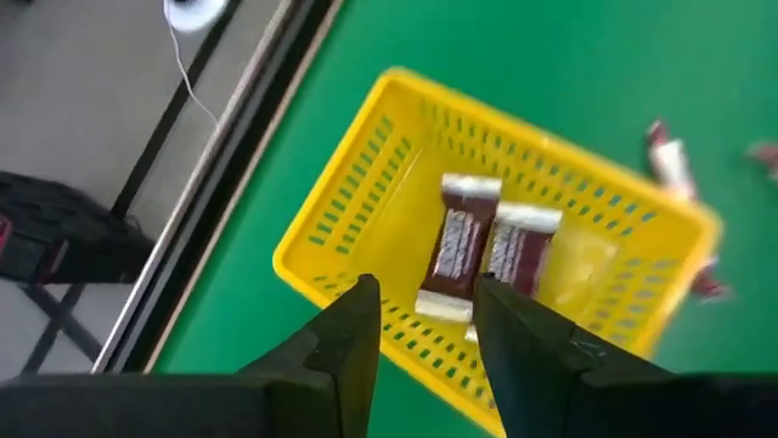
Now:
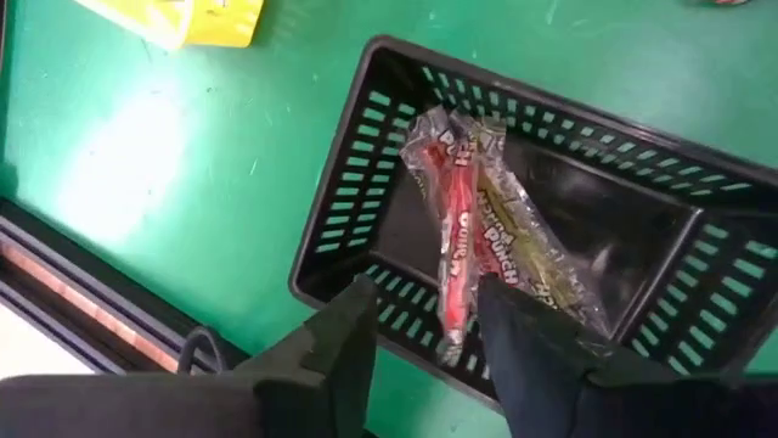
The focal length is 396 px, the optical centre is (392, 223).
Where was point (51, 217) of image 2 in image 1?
out of view
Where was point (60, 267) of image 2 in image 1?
out of view
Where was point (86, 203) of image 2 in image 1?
out of view
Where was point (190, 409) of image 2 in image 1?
on the gripper
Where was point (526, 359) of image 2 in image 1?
on the gripper
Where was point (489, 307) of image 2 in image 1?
on the gripper
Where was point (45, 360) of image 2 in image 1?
out of view
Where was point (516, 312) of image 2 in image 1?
on the gripper
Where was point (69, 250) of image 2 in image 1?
out of view
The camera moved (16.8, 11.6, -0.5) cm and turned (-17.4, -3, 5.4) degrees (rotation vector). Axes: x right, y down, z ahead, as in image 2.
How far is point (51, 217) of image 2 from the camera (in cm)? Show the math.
Same point in image 1: out of view, so can't triangulate
Depth by eye ≈ 27.9 cm
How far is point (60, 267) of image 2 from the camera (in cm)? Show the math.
Same point in image 1: out of view, so can't triangulate
Depth by eye ≈ 26.5 cm
